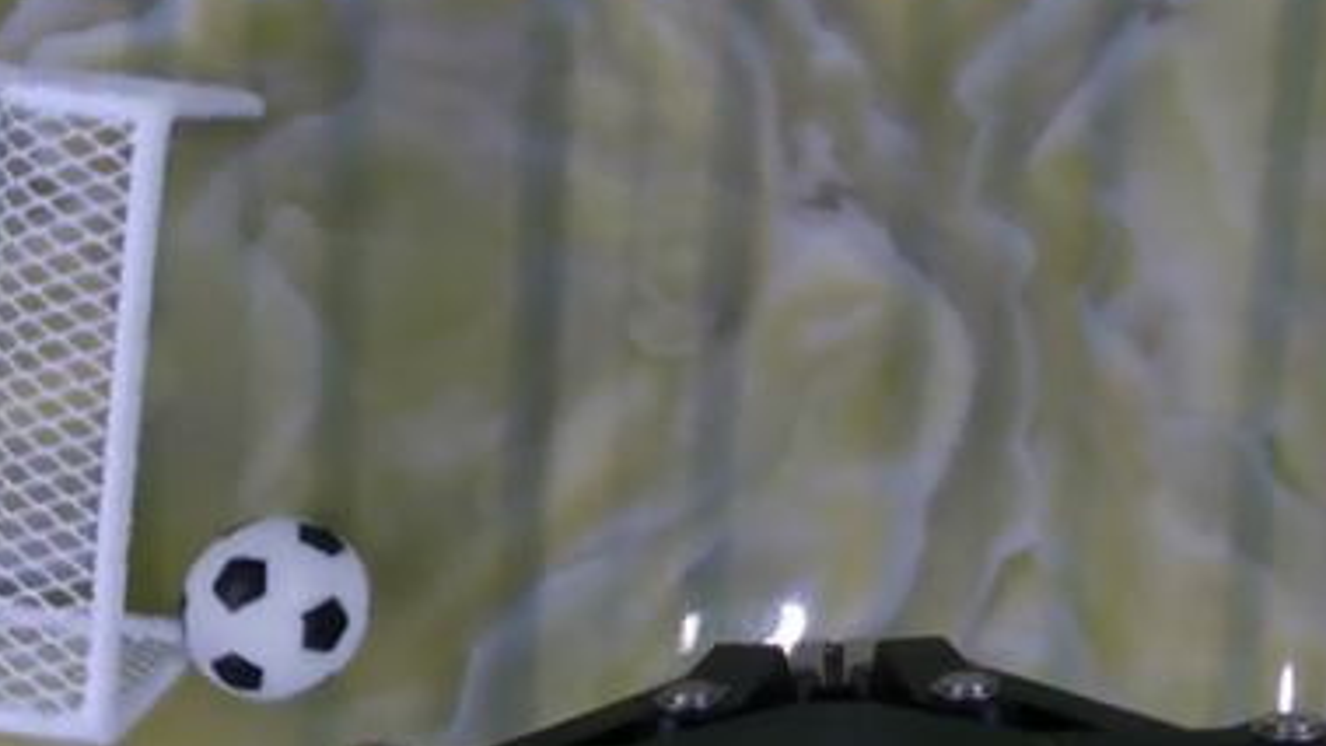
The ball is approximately 3.4 centimeters in width.
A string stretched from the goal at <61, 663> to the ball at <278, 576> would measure 3.9 centimeters.
